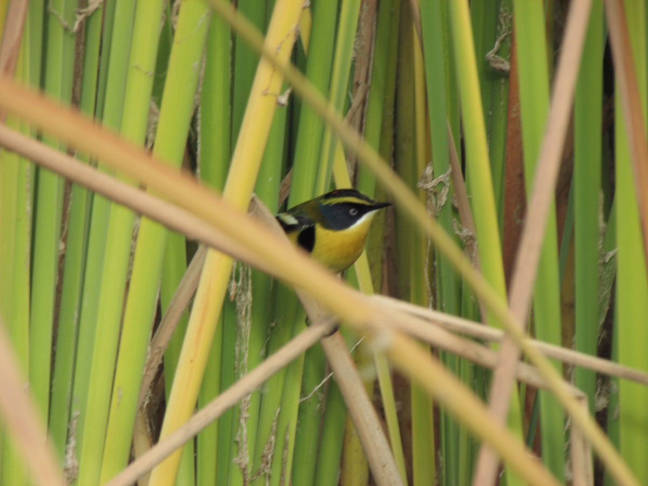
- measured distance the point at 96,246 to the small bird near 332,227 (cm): 12.4
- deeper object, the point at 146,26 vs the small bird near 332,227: small bird near 332,227
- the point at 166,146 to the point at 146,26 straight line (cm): 3.3
